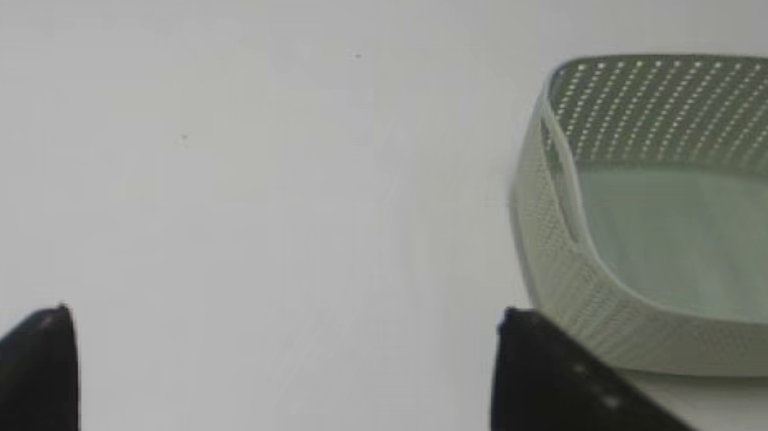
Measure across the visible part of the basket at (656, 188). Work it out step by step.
Physical size ~ 17.6 cm
Edge pixels: (656, 55), (656, 370)
Size in pixels = 370 - 55 = 315 px
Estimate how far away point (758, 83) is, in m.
0.48
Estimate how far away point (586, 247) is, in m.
0.38
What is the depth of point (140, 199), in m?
0.47
